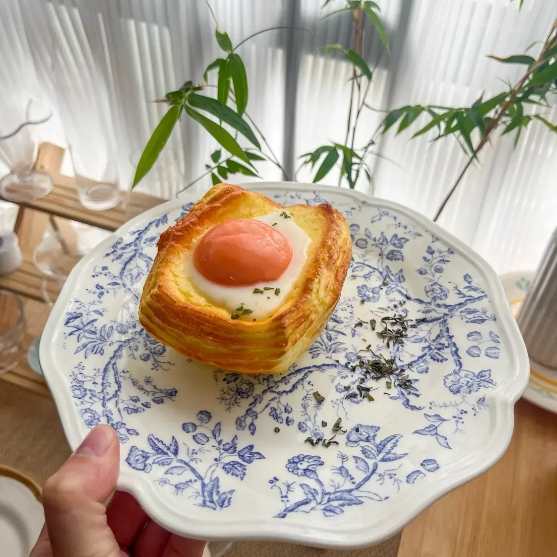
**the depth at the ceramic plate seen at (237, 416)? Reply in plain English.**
36.0 centimetres.

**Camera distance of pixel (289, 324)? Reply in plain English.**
Depth: 34.1 centimetres.

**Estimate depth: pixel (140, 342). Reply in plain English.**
That's 38.4 centimetres.

